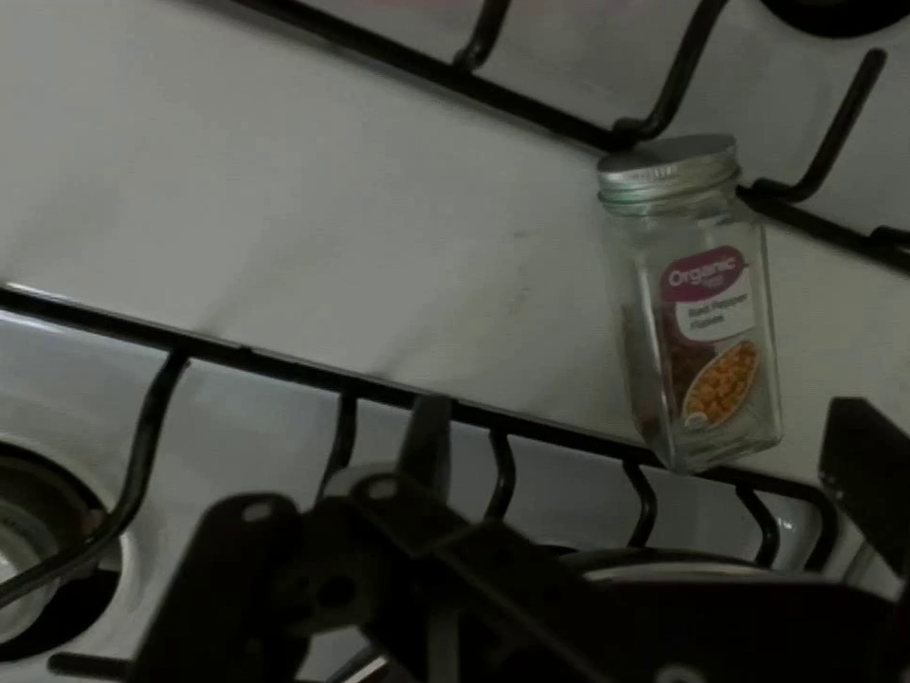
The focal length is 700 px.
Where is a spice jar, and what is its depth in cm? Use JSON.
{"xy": [682, 229], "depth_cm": 20.2}
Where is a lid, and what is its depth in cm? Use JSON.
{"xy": [677, 164], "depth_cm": 19.5}
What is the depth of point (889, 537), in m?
0.132
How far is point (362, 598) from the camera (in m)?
0.116
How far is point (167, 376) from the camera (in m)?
0.220
